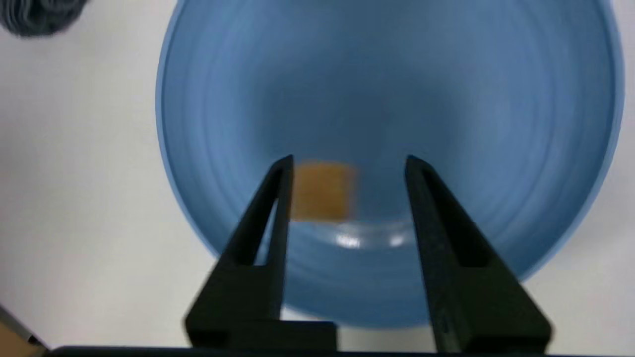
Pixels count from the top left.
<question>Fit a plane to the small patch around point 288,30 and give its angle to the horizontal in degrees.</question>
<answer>12 degrees.</answer>
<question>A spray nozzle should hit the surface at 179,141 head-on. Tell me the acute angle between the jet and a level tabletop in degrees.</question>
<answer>38 degrees.</answer>
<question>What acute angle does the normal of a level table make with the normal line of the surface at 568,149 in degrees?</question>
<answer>34 degrees.</answer>
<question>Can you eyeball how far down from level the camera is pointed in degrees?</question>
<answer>79 degrees.</answer>
